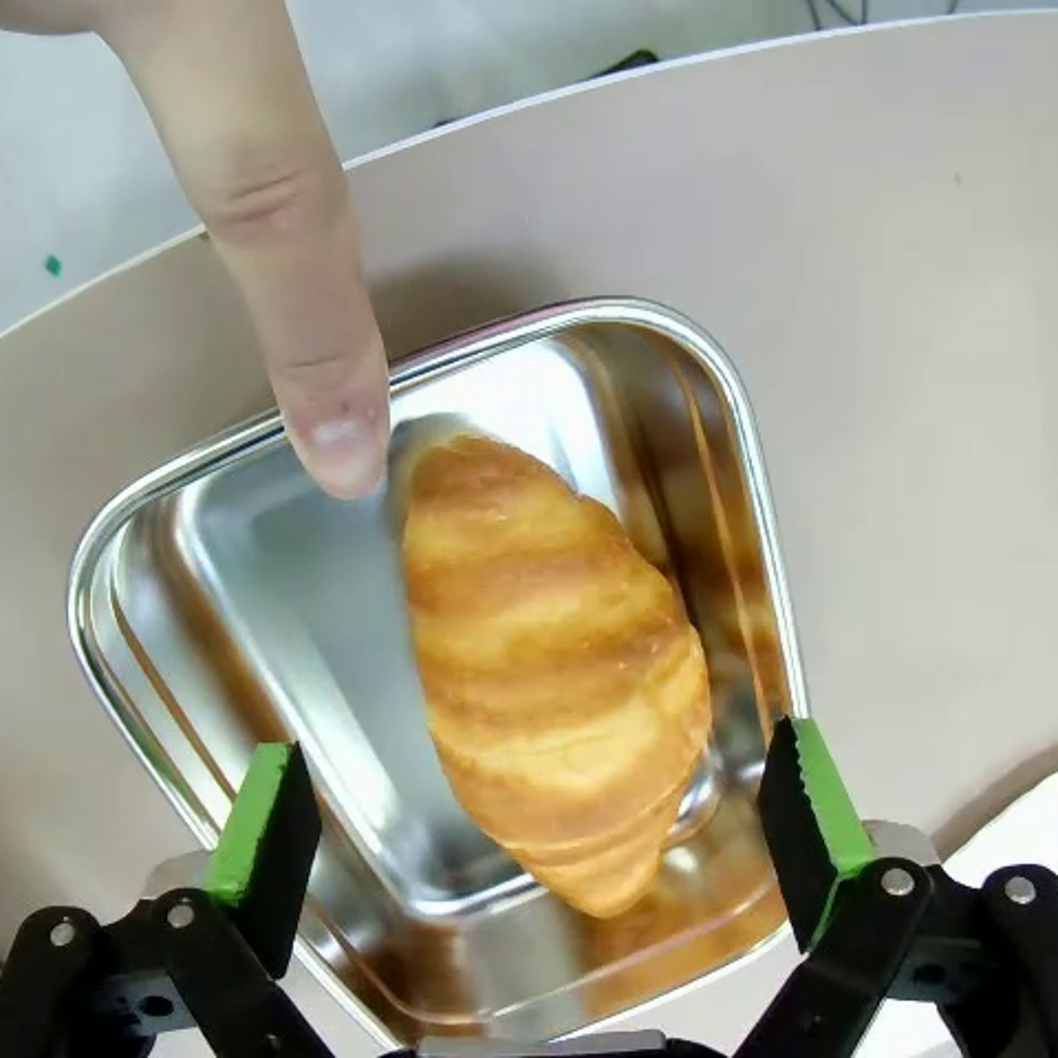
range to the bread at [558, 655]	6.4 inches.
true width of the bread at [558, 655]	2.4 inches.
